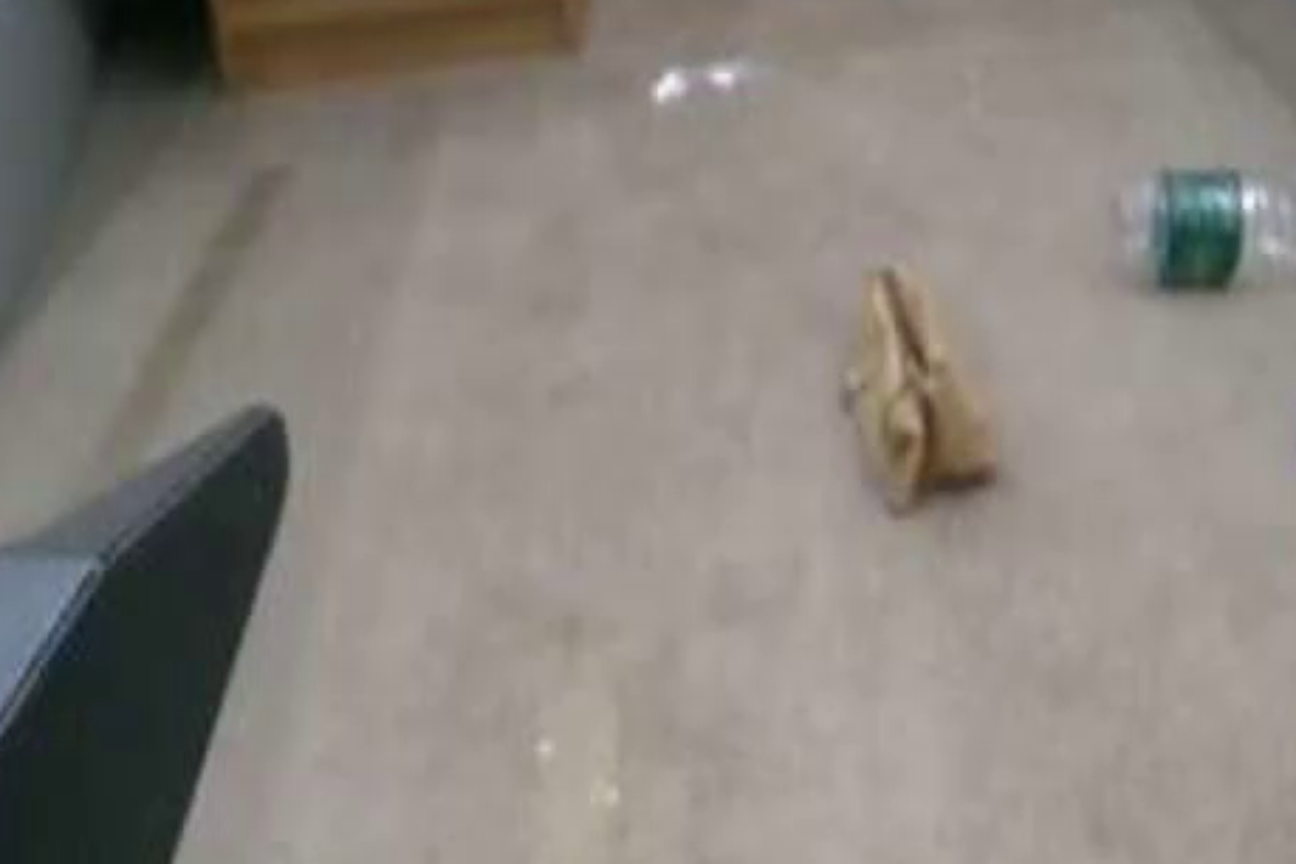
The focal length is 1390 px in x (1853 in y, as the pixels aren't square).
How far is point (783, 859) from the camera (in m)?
0.640
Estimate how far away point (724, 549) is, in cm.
82.6
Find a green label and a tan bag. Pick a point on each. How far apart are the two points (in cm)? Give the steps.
Green label: pixel (1201, 204), depth ~ 99.3 cm
Tan bag: pixel (927, 436), depth ~ 83.6 cm
Difference in the image plane ~ 25.1 cm
Depth difference = 99.3 - 83.6 = 15.7 cm
Straight-line distance = sqrt(difference in the image plane**2 + depth difference**2) = sqrt(25.1**2 + 15.7**2) = 29.6 cm
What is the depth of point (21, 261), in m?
1.184
